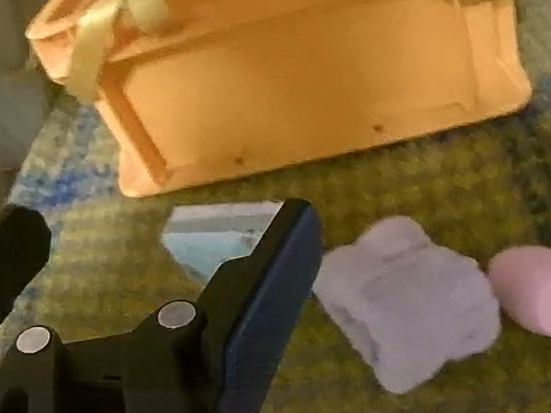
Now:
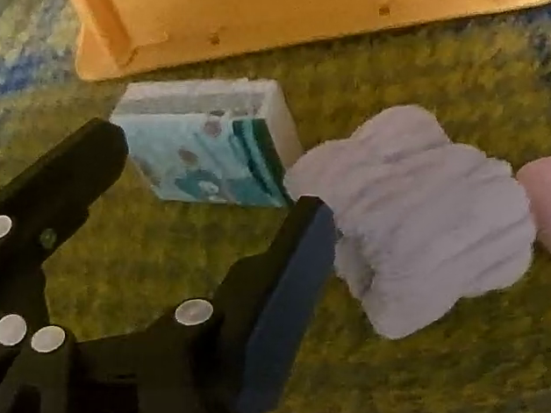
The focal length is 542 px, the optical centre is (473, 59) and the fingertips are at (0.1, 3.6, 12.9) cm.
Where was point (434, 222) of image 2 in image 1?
[423, 305]
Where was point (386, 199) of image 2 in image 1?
[385, 290]
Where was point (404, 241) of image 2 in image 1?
[401, 321]
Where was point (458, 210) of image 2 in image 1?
[440, 295]
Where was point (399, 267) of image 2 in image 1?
[399, 340]
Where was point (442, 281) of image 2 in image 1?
[432, 348]
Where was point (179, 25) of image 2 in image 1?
[206, 150]
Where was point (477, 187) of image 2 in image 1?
[454, 278]
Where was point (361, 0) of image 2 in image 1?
[357, 122]
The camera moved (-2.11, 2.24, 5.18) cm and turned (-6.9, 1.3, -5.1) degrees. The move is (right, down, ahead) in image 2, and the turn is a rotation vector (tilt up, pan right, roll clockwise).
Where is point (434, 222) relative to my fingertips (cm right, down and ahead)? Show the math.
Same point in image 1: (423, 305)
Lens distortion: too large to triangulate
Depth by eye ~ 14.5 cm
Right of the camera ~ -1.1 cm
Down from the camera ~ 4.5 cm
Offset = (right, down, depth) - fingertips = (-1.1, 4.5, 14.5) - (0.1, 3.6, 12.9) = (-1.2, 0.9, 1.6) cm
Between the fingers? maybe
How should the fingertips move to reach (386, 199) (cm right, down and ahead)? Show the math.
Same point in image 1: (385, 290)
Lens distortion: too large to triangulate
Depth by eye ~ 14.5 cm
Right of the camera ~ -2.4 cm
Down from the camera ~ 3.9 cm
Offset = (right, down, depth) - fingertips = (-2.4, 3.9, 14.5) - (0.1, 3.6, 12.9) = (-2.5, 0.3, 1.6) cm
Between the fingers? maybe
